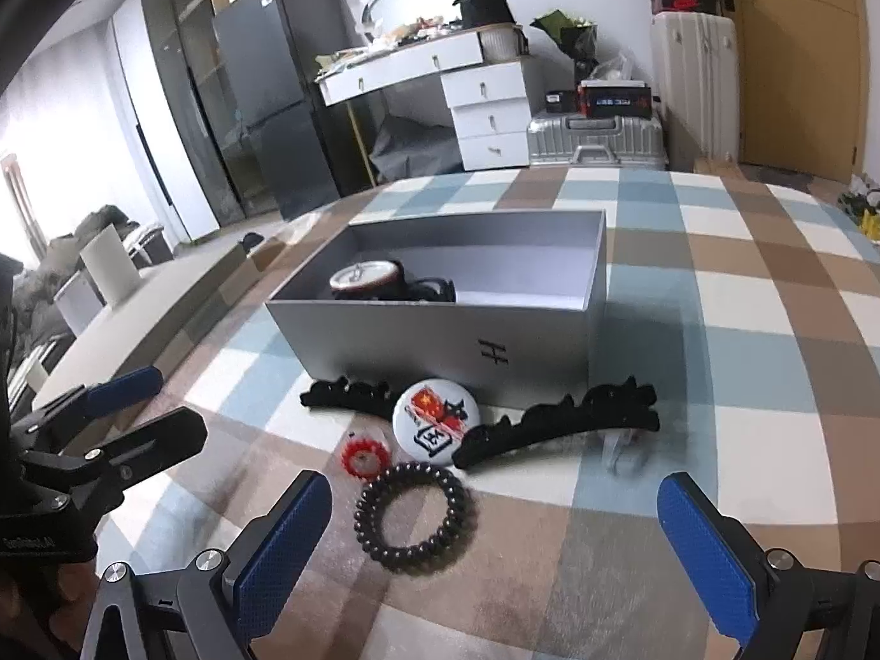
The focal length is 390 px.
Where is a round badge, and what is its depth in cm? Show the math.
Location: (433, 415)
Edges: (407, 452), (459, 385)
Size in pixels = √((459 - 407)² + (452 - 385)²) = 85 px
Physical size ≈ 4.1 cm
Depth = focal length × physical size / size in pixels = 390 × 4.1 / 85 = 18.8 cm
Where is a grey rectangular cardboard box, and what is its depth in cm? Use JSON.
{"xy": [518, 337], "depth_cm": 16.2}
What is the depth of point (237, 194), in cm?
201.4
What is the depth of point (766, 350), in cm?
19.2
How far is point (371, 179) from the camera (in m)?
1.780
